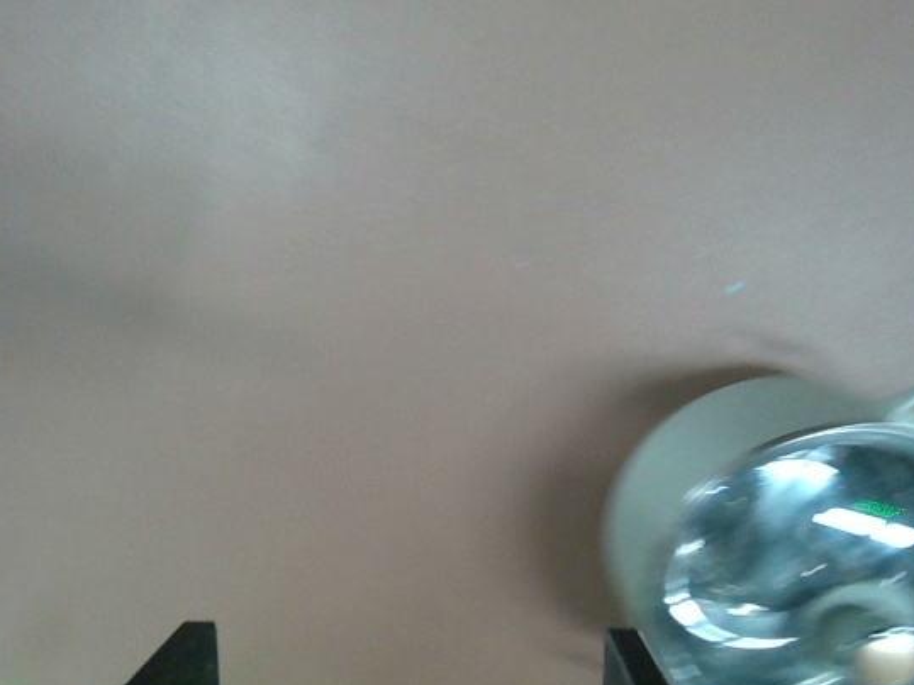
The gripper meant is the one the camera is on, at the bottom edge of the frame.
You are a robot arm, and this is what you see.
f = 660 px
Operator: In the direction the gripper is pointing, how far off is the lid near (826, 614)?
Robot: ~0.213m
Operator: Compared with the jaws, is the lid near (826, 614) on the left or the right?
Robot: right
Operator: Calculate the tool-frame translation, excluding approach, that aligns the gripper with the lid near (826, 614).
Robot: right: 0.229m; down: 0.074m
